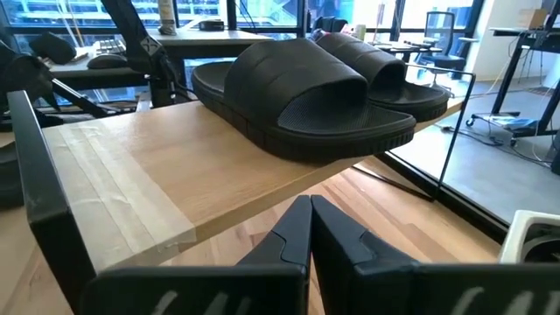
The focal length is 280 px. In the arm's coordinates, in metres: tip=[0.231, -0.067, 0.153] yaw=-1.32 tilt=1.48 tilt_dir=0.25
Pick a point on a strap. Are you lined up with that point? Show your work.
Strap: at (281, 68)
Spot straight below the gripper: (307, 262)
Error right in the image ≈ -0.015 m
Error up in the image ≈ 0.117 m
Image right, in the arm's axes = (cos(yaw), sin(yaw)) = (cos(-1.32), sin(-1.32)) = (0.248, -0.969)
Image up, in the arm's axes = (-sin(yaw), cos(yaw)) = (0.969, 0.248)
Move = error right × image right + error up × image up = -0.015 × (0.248, -0.969) + 0.117 × (0.969, 0.248) = (0.110, 0.044) m
New position = tip + move = (0.231, -0.067) + (0.110, 0.044) = (0.341, -0.023) m
Distance to move = √(0.110² + 0.044²) = 0.118 m
Lined up (within 0.02 m)? 0.118 ≥ 0.02, so no
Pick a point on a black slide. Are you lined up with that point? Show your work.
Black slide: at (286, 93)
Spot straight below the gripper: (307, 262)
Error right in the image ≈ -0.011 m
Error up in the image ≈ 0.094 m
Image right, in the arm's axes = (cos(yaw), sin(yaw)) = (cos(-1.32), sin(-1.32)) = (0.248, -0.969)
Image up, in the arm's axes = (-sin(yaw), cos(yaw)) = (0.969, 0.248)
Move = error right × image right + error up × image up = -0.011 × (0.248, -0.969) + 0.094 × (0.969, 0.248) = (0.088, 0.034) m
New position = tip + move = (0.231, -0.067) + (0.088, 0.034) = (0.319, -0.033) m
Distance to move = √(0.088² + 0.034²) = 0.094 m
Lined up (within 0.02 m)? 0.094 ≥ 0.02, so no
